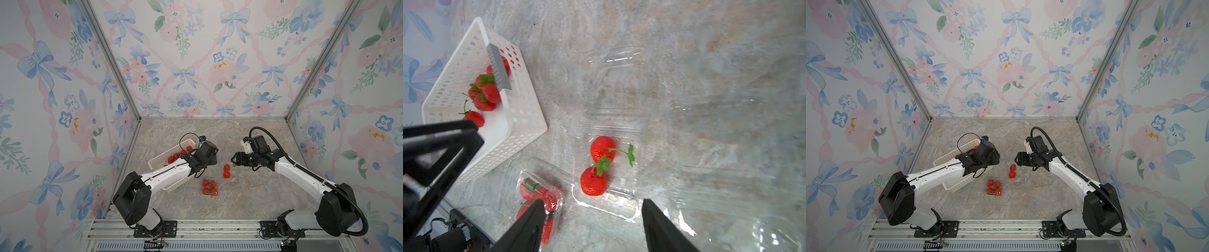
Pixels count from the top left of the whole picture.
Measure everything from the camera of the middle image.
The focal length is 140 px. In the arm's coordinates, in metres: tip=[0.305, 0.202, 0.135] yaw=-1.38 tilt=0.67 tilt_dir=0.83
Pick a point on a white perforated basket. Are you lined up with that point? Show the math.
White perforated basket: at (525, 113)
Where the gripper would land if lowered straight down: (632, 168)
Error right in the picture ≈ -0.165 m
Error up in the picture ≈ 0.078 m
Picture right, in the arm's axes = (cos(yaw), sin(yaw)) = (cos(-1.38), sin(-1.38)) = (0.190, -0.982)
Picture up, in the arm's axes = (-sin(yaw), cos(yaw)) = (0.982, 0.190)
Move = error right × picture right + error up × picture up = -0.165 × (0.190, -0.982) + 0.078 × (0.982, 0.190) = (0.045, 0.177) m
Target = tip + move = (0.305, 0.202) + (0.045, 0.177) = (0.350, 0.379) m
Length of the move = √(0.045² + 0.177²) = 0.183 m
Lined up (within 0.02 m)? 0.183 ≥ 0.02, so no
